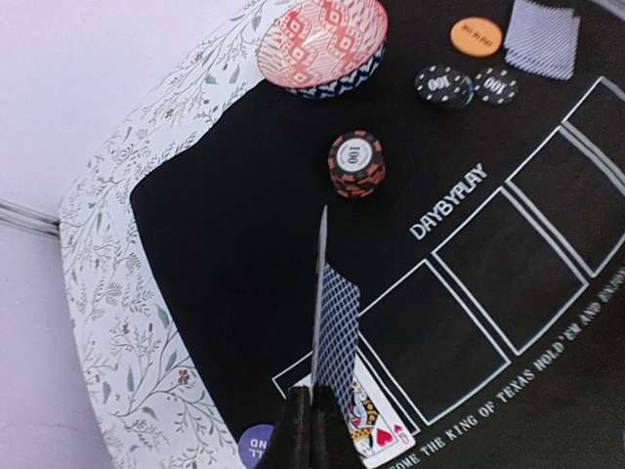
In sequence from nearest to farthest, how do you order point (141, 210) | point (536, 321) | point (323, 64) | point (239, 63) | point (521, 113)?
point (536, 321) → point (521, 113) → point (323, 64) → point (141, 210) → point (239, 63)

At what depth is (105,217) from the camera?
0.40 meters

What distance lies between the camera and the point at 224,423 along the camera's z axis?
25.5 centimetres

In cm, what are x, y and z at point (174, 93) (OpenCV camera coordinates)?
(-18.3, -18.5, 40.0)

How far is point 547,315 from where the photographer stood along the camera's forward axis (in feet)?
0.59

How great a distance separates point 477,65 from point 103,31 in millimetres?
432

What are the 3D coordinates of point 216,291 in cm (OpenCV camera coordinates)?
(-8.1, 5.3, 27.9)

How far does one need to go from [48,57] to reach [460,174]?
19.22 inches

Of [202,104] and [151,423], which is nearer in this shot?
[151,423]

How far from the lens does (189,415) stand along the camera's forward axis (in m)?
0.27

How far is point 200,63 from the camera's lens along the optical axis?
1.293 ft

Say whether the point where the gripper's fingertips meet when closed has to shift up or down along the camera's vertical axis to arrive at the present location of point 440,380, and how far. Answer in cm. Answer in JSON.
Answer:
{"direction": "down", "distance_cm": 4.9}

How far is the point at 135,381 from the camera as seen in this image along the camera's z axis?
0.31 m

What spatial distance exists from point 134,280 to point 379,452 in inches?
12.02

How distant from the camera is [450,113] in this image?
240 millimetres

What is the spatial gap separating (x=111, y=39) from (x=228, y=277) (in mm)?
352

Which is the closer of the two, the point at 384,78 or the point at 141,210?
the point at 384,78

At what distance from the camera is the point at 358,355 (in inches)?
8.83

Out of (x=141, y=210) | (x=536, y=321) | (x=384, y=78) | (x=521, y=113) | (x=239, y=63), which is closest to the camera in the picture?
(x=536, y=321)

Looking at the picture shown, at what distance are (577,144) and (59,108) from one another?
59.9cm

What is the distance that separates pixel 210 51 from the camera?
0.39 meters

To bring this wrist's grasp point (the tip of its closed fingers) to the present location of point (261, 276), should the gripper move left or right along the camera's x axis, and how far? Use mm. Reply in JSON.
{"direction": "left", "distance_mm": 40}

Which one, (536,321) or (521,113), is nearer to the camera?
(536,321)

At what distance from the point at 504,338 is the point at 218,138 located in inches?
12.36

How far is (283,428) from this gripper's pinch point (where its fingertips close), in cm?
2.6

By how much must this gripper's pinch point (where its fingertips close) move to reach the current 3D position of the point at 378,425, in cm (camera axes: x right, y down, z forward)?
(4.7, 8.3, 10.7)

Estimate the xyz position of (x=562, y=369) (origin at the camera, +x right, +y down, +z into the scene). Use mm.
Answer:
(168, 93, 164)
